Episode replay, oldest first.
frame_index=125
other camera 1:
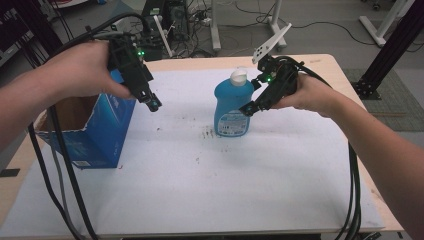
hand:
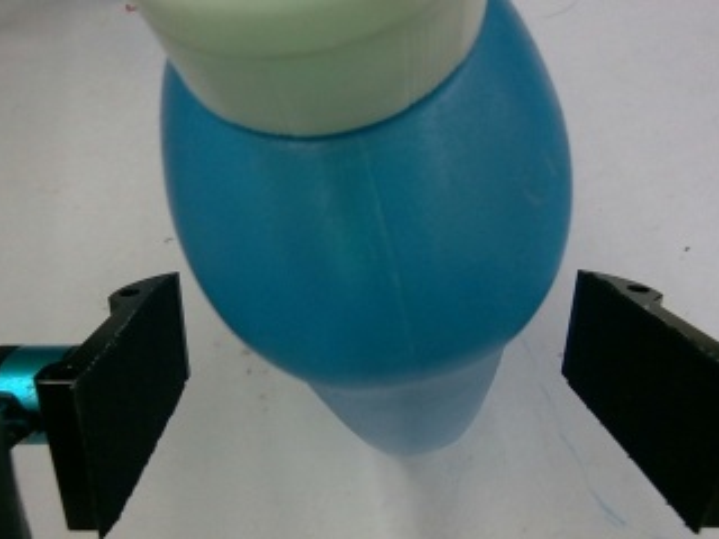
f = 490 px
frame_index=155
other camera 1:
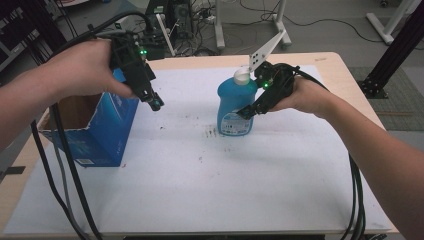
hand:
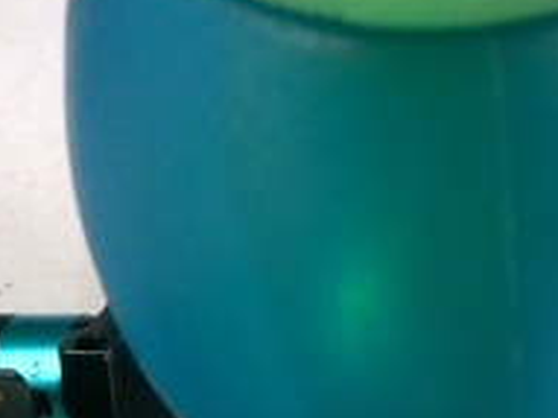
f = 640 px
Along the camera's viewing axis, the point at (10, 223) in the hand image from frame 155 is 23.4 centimeters out.
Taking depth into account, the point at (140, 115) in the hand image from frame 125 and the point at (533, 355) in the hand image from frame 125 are 25.4 centimeters apart.
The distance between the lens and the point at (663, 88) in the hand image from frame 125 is 25.2 centimeters.
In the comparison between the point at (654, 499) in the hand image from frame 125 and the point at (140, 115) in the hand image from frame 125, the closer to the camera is the point at (654, 499) in the hand image from frame 125.
